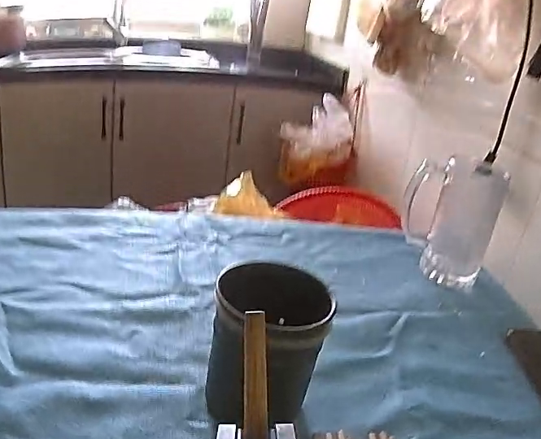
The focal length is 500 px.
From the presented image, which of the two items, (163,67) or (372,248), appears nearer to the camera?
(372,248)

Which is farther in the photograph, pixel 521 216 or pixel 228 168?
pixel 228 168

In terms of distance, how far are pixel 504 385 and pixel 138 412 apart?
13.30 inches

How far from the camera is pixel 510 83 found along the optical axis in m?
0.75

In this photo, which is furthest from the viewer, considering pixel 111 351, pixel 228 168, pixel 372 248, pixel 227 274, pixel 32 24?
pixel 32 24

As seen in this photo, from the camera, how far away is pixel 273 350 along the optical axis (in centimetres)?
29.8

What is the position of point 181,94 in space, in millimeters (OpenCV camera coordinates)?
(-263, -384, 1473)

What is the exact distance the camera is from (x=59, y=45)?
5.892 ft

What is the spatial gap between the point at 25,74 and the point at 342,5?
100.9 cm

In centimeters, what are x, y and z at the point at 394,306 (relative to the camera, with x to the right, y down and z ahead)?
(13.4, 9.1, 52.4)

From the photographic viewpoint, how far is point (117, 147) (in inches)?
59.07

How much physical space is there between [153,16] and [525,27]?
160.6 cm

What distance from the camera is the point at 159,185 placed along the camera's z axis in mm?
1580

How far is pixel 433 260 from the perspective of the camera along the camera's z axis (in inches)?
24.03

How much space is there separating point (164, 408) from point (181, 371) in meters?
0.04

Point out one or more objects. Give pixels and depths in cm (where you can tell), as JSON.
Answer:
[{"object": "dark cup", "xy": [271, 350]}, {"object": "blue-clothed tabletop", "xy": [17, 387], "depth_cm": 33.0}]

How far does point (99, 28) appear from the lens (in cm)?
187.2

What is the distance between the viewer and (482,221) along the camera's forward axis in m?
0.57
